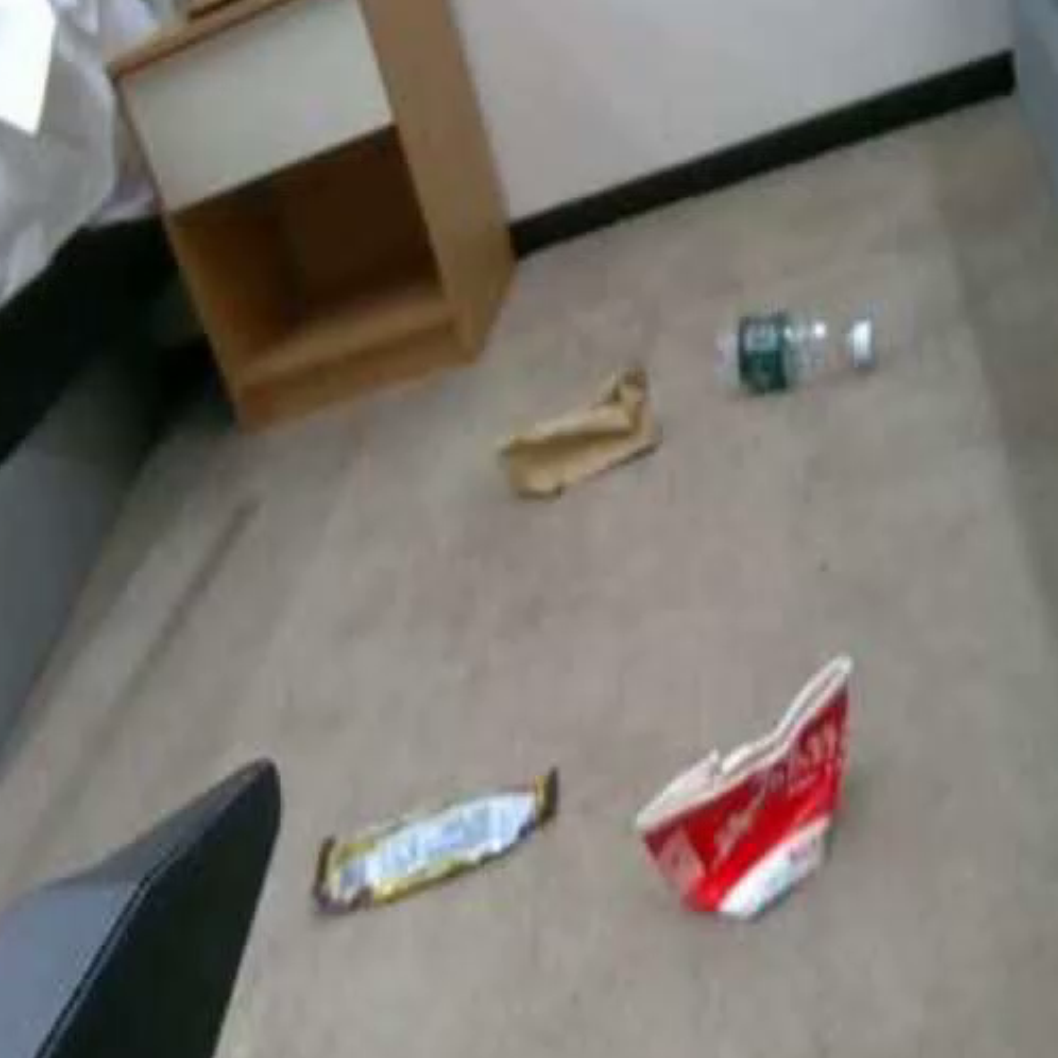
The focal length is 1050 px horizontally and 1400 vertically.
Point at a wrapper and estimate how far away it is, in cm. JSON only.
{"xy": [430, 842], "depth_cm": 84.2}
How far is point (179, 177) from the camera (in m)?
1.45
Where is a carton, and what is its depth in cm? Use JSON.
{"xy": [757, 812], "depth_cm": 69.9}
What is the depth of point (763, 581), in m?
0.95
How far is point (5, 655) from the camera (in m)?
1.23
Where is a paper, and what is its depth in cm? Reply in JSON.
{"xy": [581, 438], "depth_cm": 117.8}
